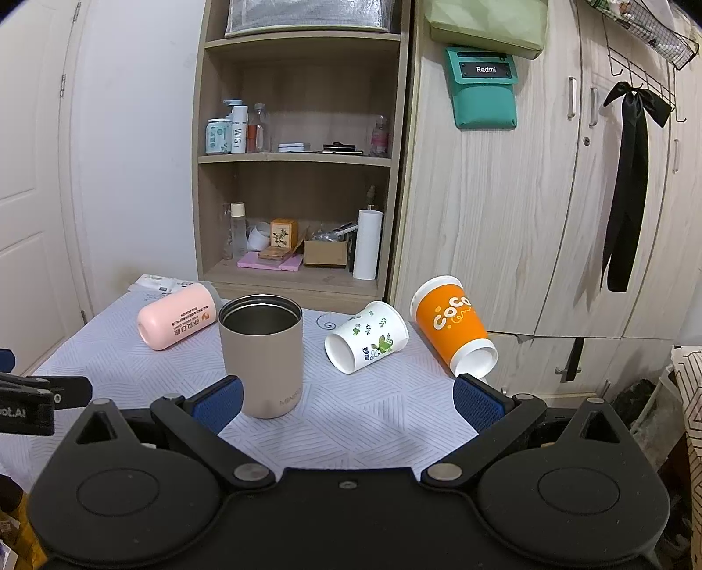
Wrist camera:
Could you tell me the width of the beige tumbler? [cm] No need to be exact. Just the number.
7
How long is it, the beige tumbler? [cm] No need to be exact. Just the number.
12
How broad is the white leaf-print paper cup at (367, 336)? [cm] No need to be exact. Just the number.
6
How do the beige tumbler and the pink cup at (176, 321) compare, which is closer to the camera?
beige tumbler
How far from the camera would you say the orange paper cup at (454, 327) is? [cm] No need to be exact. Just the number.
38
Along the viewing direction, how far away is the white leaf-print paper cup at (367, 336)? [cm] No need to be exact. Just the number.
36
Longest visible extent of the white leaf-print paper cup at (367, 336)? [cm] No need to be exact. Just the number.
10
